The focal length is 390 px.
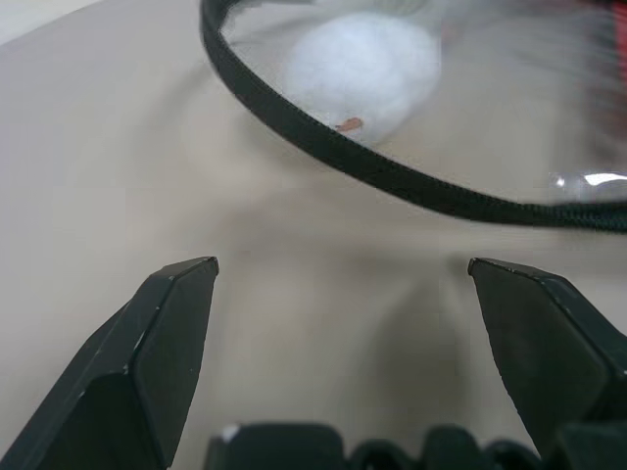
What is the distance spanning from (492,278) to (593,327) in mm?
31

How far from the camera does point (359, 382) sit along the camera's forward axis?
0.108 m

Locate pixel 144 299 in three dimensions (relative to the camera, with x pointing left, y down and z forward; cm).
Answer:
(3.0, 1.2, 7.0)

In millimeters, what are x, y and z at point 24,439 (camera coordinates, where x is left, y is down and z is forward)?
(39, 28, 52)

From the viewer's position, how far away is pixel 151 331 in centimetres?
6.4

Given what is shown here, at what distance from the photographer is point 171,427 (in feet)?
0.228

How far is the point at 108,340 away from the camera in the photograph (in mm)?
62

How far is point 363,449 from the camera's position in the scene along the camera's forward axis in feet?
0.192

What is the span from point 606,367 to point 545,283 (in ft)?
0.063

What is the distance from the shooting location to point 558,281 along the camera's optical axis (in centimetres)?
7.4

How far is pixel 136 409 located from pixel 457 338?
0.085 metres

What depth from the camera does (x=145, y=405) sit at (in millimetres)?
61

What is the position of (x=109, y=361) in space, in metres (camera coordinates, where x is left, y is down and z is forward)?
(0.031, 0.020, 0.059)

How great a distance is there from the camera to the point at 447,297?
0.118m

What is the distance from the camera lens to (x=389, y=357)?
0.110 m
